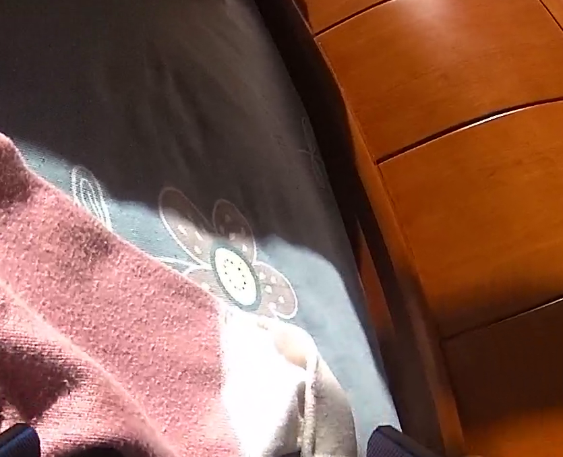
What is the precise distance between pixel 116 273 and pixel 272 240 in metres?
0.224

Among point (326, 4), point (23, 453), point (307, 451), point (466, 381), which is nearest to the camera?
point (23, 453)

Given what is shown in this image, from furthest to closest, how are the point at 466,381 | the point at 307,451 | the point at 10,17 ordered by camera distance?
the point at 466,381 → the point at 307,451 → the point at 10,17

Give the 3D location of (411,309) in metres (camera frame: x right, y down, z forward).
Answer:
(0.167, 0.098, 0.623)

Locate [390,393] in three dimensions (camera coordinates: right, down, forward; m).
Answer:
(0.139, 0.198, 0.591)

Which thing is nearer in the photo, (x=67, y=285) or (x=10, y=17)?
(x=67, y=285)

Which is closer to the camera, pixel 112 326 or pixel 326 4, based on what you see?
pixel 112 326

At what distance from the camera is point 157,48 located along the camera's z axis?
0.425 metres

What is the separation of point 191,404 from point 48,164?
0.154m

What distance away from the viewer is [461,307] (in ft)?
2.012

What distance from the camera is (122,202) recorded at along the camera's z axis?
298 millimetres

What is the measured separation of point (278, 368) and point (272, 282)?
0.101m

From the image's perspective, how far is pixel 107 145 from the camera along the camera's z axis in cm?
30.8

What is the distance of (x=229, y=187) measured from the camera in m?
0.437

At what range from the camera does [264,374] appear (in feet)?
1.070

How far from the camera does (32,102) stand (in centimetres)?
25.7

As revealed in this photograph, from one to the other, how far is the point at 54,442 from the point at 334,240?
49.2 centimetres

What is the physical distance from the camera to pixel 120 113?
33.5 cm

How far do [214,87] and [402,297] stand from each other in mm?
346

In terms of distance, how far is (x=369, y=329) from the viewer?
60.8cm

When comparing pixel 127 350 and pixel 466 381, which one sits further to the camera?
pixel 466 381

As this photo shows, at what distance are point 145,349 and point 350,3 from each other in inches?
29.09

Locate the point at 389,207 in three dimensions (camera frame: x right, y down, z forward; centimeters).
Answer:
(14.7, -3.1, 67.6)
